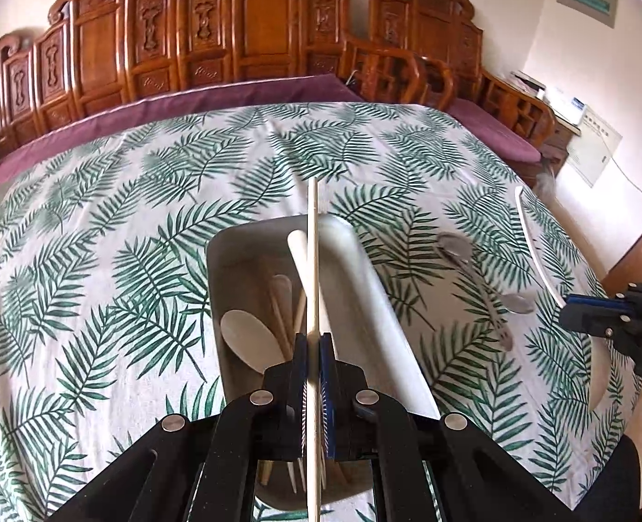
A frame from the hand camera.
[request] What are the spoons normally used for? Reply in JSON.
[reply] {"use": "eating, stirring or serving food"}
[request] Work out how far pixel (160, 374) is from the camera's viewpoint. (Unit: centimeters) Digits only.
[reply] 19.0
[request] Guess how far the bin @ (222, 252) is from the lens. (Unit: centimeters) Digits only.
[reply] 22.3
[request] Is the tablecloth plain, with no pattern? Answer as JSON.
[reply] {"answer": "no"}
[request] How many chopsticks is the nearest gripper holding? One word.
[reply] One
